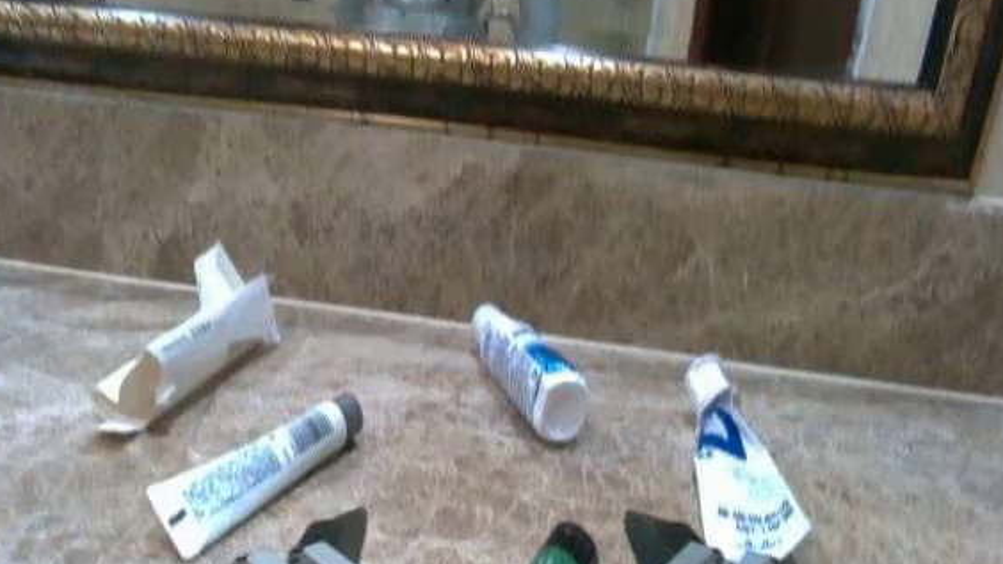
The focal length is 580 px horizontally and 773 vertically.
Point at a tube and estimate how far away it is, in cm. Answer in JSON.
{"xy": [203, 502], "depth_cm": 26.7}
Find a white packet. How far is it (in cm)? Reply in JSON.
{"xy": [235, 319], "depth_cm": 39.7}
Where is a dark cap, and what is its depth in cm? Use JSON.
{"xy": [349, 408], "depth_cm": 33.5}
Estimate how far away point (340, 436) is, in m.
0.325
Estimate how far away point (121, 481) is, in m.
0.297
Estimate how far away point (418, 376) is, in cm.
42.7
